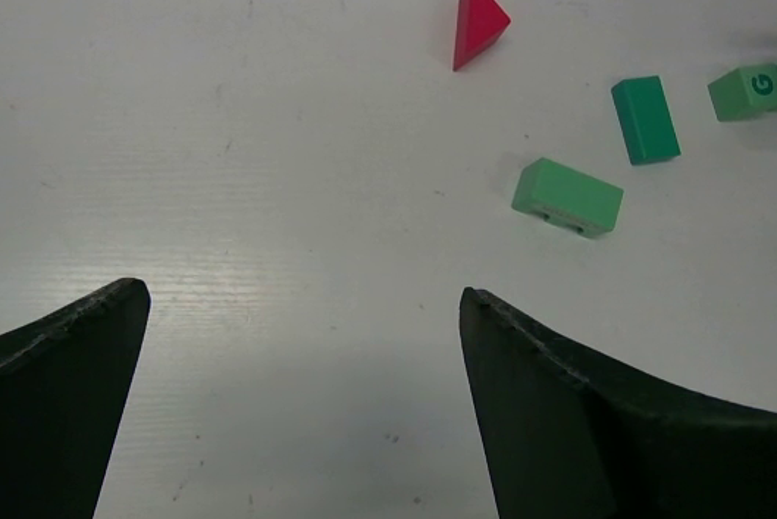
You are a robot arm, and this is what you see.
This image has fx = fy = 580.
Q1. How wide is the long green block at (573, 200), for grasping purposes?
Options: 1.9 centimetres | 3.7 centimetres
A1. 3.7 centimetres

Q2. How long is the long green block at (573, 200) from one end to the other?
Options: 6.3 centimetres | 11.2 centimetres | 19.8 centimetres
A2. 6.3 centimetres

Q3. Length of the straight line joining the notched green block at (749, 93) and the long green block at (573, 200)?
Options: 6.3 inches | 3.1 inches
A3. 6.3 inches

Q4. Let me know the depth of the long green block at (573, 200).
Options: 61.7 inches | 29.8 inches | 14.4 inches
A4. 14.4 inches

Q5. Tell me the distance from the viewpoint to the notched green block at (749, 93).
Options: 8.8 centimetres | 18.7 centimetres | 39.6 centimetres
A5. 39.6 centimetres

